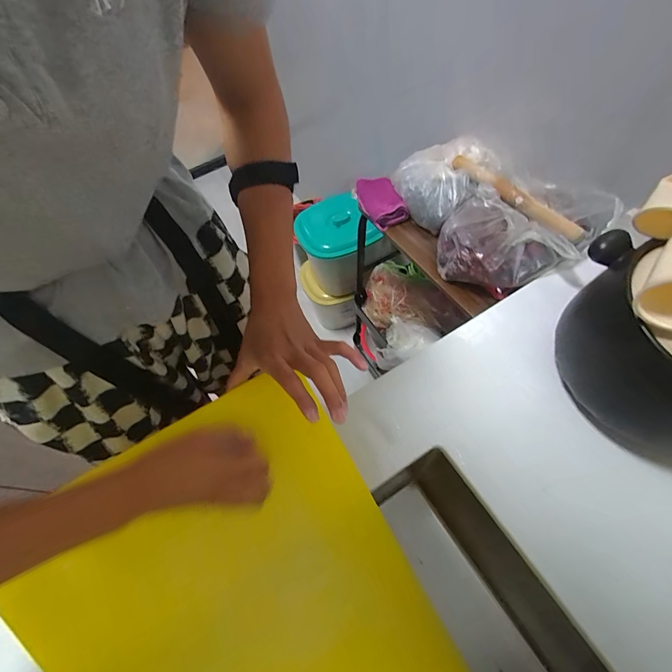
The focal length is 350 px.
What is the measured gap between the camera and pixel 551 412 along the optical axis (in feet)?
1.572

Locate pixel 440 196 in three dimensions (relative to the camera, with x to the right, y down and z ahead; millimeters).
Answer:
(193, -259, 653)

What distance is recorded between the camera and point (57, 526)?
0.840 ft

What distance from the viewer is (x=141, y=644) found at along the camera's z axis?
34.4 cm

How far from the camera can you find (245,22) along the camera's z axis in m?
0.263

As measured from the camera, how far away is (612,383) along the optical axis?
405mm

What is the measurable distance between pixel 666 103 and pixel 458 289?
32.7 centimetres

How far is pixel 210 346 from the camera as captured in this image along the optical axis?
0.519m

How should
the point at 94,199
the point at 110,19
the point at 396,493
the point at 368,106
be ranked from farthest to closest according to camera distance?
the point at 368,106 > the point at 396,493 > the point at 94,199 > the point at 110,19

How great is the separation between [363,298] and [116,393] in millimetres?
722

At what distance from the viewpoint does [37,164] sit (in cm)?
17.6

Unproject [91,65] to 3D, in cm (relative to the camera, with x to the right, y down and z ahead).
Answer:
(-12.1, -13.3, 17.3)

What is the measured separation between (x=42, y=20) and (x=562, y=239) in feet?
1.975

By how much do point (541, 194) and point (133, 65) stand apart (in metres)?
0.614

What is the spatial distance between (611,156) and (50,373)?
2.537 ft

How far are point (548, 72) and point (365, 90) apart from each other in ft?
1.770

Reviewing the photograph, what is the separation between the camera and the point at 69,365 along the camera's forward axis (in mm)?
371

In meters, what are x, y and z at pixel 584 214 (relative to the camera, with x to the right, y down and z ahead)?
(0.388, -0.189, 0.552)

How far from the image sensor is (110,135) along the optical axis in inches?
7.92

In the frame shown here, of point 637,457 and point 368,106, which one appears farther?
point 368,106

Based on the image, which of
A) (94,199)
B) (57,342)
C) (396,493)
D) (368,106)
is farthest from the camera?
(368,106)

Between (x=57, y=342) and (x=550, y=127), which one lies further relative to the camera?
(x=550, y=127)

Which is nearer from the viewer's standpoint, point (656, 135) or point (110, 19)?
point (110, 19)
